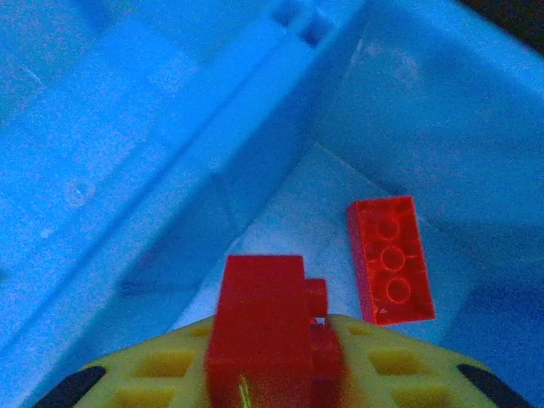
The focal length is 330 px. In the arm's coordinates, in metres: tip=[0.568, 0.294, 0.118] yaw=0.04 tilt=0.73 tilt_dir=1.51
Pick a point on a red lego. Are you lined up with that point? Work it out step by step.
Red lego: pixel (384, 233)
Spot straight below the gripper: (278, 331)
Gap right in the image ≈ 0.063 m
Gap up in the image ≈ 0.041 m
Image right, in the arm's axes = (cos(yaw), sin(yaw)) = (cos(0.04), sin(0.04)) = (0.999, 0.040)
Image up, in the arm's axes = (-sin(yaw), cos(yaw)) = (-0.040, 0.999)
Move = gap right × image right + gap up × image up = 0.063 × (0.999, 0.040) + 0.041 × (-0.040, 0.999) = (0.061, 0.043) m
Target = tip + move = (0.568, 0.294) + (0.061, 0.043) = (0.629, 0.337) m
Distance to move = √(0.061² + 0.043²) = 0.075 m
Lined up (within 0.02 m)? 0.075 ≥ 0.02, so no
